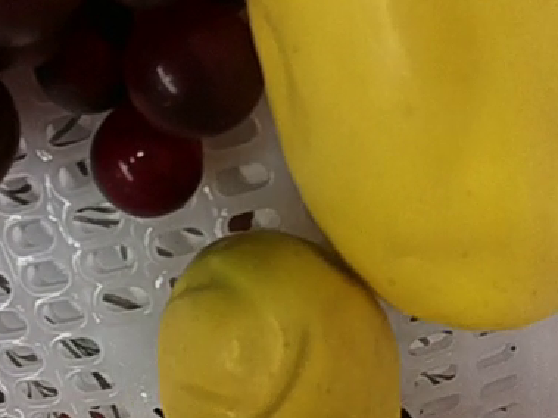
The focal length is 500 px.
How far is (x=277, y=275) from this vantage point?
0.243ft

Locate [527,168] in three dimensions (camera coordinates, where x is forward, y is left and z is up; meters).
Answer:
(0.049, -0.026, 0.004)

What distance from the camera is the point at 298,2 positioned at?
0.05 metres

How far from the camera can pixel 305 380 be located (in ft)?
0.23

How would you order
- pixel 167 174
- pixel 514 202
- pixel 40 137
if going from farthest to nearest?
pixel 40 137 → pixel 167 174 → pixel 514 202

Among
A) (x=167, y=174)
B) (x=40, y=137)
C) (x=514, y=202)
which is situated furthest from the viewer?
(x=40, y=137)

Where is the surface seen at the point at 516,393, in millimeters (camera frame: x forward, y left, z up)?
(119, -63, -50)

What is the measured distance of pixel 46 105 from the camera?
0.319ft

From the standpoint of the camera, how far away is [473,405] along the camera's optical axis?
0.12 meters

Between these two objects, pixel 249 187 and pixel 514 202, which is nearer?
pixel 514 202

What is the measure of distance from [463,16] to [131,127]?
53 mm

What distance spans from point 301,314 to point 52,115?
0.07m

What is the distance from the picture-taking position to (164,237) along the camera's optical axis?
0.11 m

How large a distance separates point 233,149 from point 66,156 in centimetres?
3.6

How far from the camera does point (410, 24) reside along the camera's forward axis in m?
0.04

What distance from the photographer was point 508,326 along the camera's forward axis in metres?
0.06

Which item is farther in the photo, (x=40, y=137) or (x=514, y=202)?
(x=40, y=137)

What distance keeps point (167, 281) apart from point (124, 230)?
15 millimetres

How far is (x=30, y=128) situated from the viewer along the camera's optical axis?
9.8 centimetres

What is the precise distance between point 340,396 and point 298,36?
51mm

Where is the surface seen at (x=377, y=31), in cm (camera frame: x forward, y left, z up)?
(4.4, -0.9, 1.6)

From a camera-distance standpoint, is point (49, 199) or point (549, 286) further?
point (49, 199)

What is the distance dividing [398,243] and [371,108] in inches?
0.64
